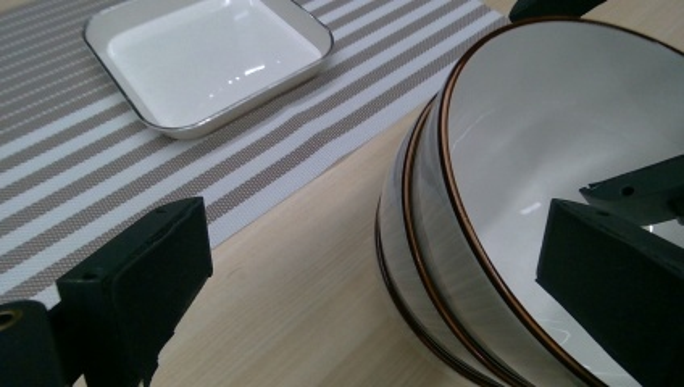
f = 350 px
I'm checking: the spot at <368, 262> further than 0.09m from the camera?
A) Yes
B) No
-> A)
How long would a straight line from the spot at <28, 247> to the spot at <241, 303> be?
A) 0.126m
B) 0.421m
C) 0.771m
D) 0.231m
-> A)
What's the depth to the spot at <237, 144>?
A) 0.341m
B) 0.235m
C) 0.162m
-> B)
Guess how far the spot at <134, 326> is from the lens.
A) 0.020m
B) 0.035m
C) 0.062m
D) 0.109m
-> C)
